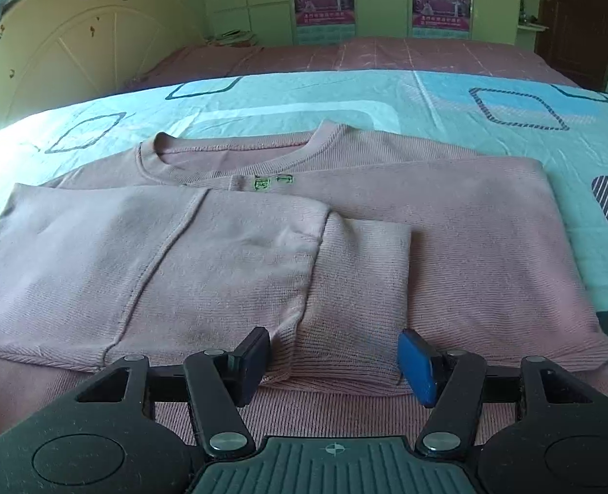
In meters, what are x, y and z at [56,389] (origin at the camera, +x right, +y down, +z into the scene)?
(-0.140, 0.078, 0.156)

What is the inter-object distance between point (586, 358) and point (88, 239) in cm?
32.3

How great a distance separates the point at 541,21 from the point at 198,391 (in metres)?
3.181

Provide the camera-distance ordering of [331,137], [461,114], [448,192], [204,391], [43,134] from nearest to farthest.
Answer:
[204,391]
[448,192]
[331,137]
[461,114]
[43,134]

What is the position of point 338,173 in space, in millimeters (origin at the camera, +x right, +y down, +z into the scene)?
(25, -54, 262)

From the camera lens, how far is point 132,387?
0.240 ft

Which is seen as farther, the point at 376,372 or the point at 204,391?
the point at 376,372

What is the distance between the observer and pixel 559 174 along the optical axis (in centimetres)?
25.0

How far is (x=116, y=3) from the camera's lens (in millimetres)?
1133

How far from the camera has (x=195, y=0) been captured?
72.58 inches

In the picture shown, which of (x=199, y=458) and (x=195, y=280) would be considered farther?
(x=195, y=280)

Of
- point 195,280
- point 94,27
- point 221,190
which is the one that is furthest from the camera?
point 94,27

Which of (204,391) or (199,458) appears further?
(204,391)

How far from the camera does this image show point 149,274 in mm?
201

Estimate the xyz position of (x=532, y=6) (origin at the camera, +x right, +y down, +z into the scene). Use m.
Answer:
(1.667, -1.842, 1.875)

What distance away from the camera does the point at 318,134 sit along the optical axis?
0.306 m

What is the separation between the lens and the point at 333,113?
354mm

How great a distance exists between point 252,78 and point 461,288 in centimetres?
42.2

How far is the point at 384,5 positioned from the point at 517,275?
2282 mm

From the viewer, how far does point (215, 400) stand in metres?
0.073

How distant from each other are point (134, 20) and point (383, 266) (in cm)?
172.3

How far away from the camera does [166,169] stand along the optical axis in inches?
11.89

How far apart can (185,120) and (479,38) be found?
228.8cm
